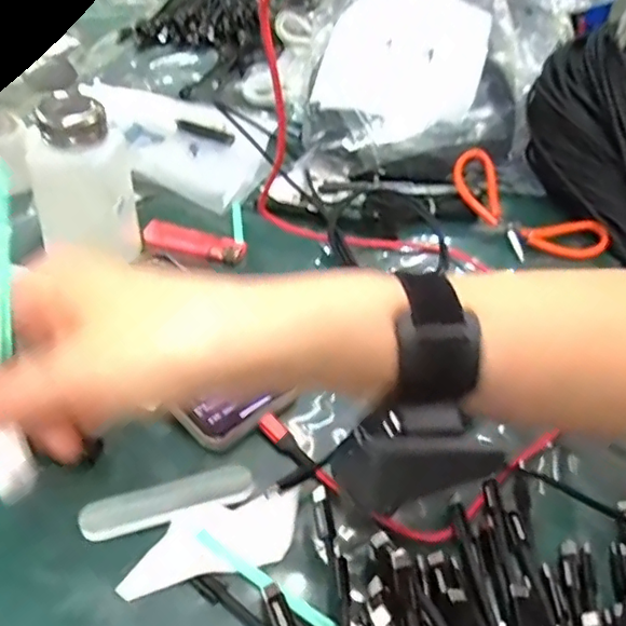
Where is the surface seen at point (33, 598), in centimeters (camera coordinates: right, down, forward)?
(-12.7, 13.0, 27.7)

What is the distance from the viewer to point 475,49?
2.023ft

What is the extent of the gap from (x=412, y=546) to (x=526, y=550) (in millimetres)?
57

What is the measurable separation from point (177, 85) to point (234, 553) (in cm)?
58.1

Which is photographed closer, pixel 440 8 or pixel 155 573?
pixel 155 573

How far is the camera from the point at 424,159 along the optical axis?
0.548 metres

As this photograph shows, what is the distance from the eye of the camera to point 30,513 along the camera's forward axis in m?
0.303

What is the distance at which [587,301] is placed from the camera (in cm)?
26.3

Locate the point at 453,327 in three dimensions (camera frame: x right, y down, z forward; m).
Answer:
(0.053, 0.006, 0.232)

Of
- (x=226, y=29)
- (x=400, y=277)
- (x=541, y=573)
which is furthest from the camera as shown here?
(x=226, y=29)

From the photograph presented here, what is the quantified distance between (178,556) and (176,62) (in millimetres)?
662

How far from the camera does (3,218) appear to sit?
22.5cm

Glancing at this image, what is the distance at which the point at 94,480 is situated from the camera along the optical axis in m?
0.320

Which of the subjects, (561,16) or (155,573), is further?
(561,16)

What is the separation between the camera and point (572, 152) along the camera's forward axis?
540 millimetres

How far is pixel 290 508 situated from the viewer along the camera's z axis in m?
0.312

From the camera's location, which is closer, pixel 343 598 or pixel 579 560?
pixel 343 598

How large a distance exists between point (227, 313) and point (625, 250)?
0.430 meters

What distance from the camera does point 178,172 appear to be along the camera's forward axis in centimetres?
54.2

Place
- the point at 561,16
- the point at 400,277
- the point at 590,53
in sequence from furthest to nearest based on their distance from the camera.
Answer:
1. the point at 561,16
2. the point at 590,53
3. the point at 400,277

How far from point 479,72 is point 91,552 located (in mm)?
543

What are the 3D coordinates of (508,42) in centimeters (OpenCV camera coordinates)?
(22.1, -30.4, 68.7)

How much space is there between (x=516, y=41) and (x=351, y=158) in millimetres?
282
